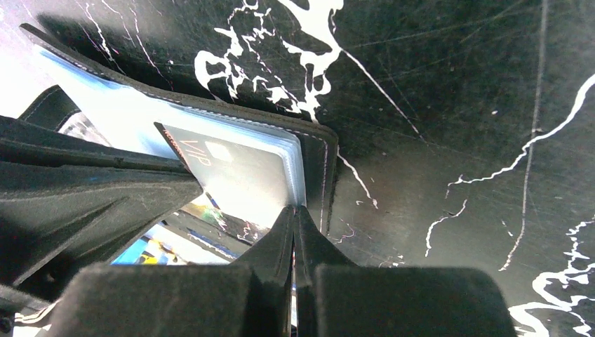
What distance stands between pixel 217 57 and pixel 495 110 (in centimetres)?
8.2

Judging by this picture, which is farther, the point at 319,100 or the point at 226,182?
the point at 226,182

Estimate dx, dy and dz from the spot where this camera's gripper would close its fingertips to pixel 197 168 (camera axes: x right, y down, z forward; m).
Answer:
(-0.040, -0.019, -0.004)

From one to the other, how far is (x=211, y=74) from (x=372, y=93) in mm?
59

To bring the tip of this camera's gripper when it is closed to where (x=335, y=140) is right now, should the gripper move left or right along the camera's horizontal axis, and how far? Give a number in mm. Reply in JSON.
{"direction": "right", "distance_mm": 21}

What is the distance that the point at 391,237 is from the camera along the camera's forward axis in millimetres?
144

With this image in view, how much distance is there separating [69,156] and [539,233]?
174mm

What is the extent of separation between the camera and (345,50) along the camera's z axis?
76 mm

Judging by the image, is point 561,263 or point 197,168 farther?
point 197,168

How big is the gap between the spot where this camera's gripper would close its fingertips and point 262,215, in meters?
0.024

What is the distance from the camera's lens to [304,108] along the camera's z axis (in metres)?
0.101

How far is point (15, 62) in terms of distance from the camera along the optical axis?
198 mm

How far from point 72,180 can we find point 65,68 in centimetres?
6.0

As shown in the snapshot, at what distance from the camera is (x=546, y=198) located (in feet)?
0.271

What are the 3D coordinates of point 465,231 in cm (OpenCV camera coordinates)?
(6.2, 2.2, 11.2)

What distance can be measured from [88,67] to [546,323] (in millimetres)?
238

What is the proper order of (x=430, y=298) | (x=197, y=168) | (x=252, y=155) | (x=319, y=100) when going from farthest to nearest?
(x=197, y=168)
(x=252, y=155)
(x=319, y=100)
(x=430, y=298)

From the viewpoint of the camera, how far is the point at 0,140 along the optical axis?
0.110m

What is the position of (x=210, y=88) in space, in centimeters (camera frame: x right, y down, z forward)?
(-3.4, -3.2, 11.7)

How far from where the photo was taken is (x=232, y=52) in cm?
9.5

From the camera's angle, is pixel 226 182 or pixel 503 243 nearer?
pixel 503 243

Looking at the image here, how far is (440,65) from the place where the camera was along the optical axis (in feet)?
0.222

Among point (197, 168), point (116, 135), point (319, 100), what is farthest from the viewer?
point (116, 135)

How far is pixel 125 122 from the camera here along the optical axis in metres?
0.153

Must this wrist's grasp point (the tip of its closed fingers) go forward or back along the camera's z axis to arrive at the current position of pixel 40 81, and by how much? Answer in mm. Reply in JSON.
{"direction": "forward", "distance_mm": 54}

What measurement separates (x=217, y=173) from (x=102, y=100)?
68mm

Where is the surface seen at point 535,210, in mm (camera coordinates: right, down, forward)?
(70, 11, 88)
